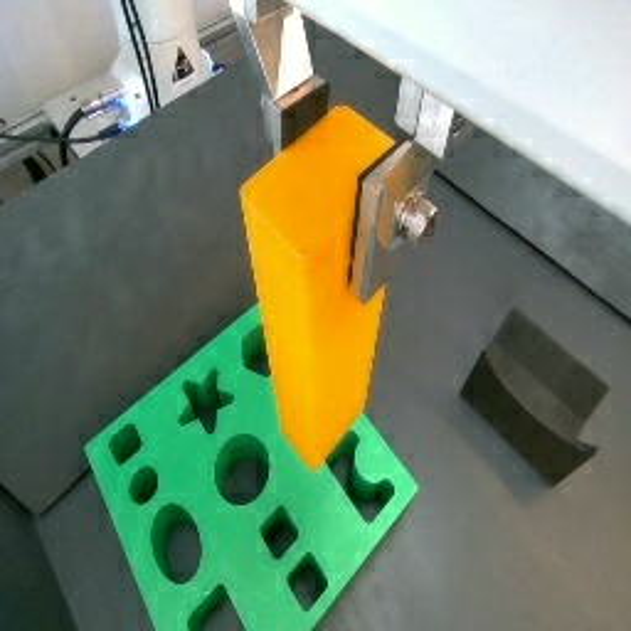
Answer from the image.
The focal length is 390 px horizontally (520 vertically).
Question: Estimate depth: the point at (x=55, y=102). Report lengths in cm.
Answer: Roughly 70cm from the viewpoint.

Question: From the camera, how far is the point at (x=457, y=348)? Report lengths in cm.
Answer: Roughly 49cm from the viewpoint.

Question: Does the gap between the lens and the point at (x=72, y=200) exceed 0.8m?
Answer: No.

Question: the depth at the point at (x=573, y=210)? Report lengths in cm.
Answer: Roughly 54cm.

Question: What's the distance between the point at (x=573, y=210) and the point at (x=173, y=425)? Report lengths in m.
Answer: 0.56m or so.

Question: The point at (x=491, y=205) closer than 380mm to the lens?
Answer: No.

